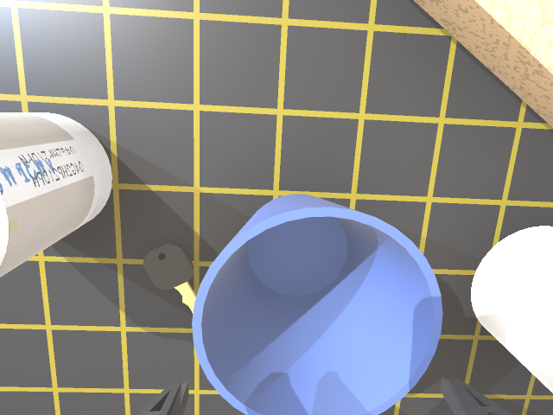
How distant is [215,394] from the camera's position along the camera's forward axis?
8.50 inches

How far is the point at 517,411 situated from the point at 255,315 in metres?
0.181

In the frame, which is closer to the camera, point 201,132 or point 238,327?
point 238,327

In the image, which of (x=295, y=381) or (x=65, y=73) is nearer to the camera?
(x=295, y=381)

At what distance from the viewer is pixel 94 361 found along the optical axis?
208 mm

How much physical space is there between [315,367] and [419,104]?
0.130 m

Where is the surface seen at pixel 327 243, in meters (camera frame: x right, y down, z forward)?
(0.026, 0.018, 0.192)

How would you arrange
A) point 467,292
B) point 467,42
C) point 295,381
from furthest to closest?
point 467,292, point 467,42, point 295,381

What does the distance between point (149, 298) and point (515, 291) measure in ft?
0.592

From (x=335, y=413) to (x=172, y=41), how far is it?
0.168 m

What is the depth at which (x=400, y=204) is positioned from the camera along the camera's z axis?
0.192 metres

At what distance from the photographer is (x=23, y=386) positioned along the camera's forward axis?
0.210 m

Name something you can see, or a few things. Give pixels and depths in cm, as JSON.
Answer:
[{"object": "cup", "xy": [316, 312], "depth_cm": 18.4}, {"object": "key", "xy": [171, 271], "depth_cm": 19.3}]

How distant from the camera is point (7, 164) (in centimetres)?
11.2

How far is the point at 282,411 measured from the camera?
0.134m

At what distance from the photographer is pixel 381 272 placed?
0.157 m

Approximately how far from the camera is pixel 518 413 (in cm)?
22.8

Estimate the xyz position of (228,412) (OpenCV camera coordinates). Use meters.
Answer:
(-0.028, 0.120, 0.219)
